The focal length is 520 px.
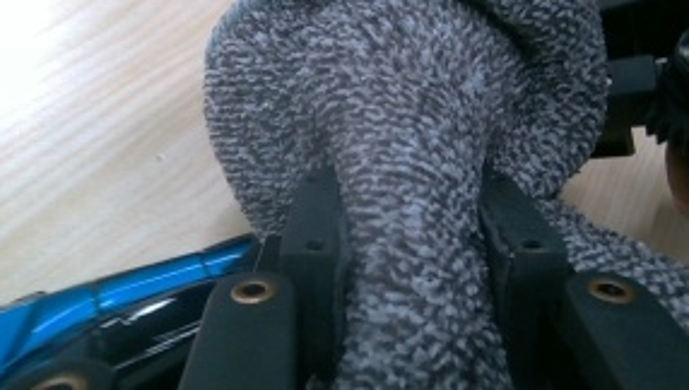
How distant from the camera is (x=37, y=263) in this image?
145mm

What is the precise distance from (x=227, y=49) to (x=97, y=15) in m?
0.132

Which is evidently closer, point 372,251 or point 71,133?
point 372,251

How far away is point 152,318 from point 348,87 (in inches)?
2.12

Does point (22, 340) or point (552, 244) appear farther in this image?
point (22, 340)

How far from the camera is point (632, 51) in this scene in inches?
5.09

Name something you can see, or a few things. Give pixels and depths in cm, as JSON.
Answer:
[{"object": "cloth", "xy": [408, 68], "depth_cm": 8.9}]

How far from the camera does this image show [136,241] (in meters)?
0.153

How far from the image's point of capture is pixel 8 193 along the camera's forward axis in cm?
15.5

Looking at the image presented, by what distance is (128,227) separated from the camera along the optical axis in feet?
0.508

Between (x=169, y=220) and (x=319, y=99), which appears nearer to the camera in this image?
(x=319, y=99)

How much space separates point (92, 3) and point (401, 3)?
16.4 centimetres

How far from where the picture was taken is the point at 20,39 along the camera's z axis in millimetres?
190

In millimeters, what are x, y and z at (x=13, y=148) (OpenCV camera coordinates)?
(-104, -15, 164)

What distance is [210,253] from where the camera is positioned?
0.112m

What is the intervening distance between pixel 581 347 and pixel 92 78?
18.0cm

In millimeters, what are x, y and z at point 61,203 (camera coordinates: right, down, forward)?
(-84, 2, 156)

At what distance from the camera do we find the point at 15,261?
0.144 metres
